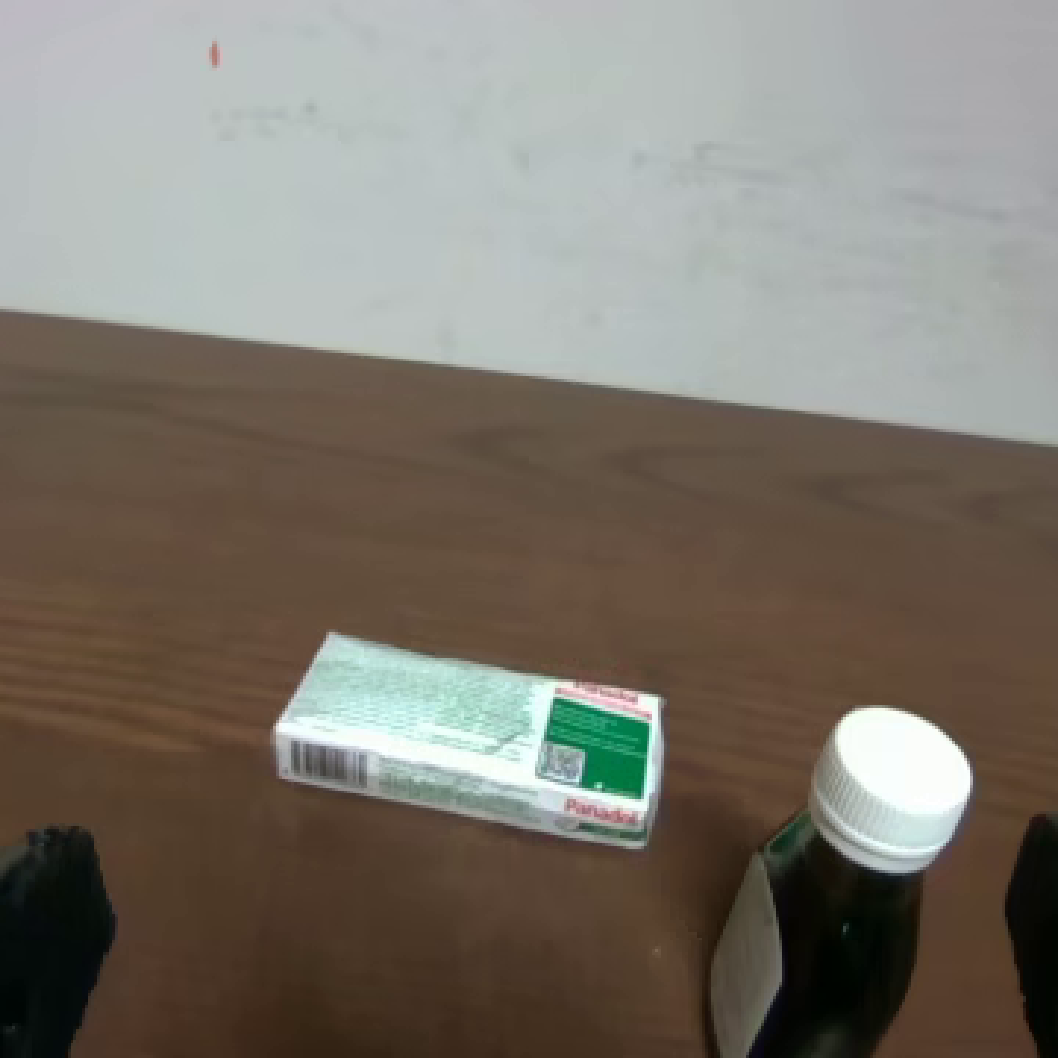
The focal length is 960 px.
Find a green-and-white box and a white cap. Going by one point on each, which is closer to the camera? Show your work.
Green-and-white box: at (474, 739), depth ≈ 30.5 cm
White cap: at (891, 783), depth ≈ 19.5 cm
Compare the depths: 19.5 < 30.5
Closer to the camera: white cap
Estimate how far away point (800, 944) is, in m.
0.212
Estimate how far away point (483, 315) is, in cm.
60.6
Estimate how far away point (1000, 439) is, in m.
0.632
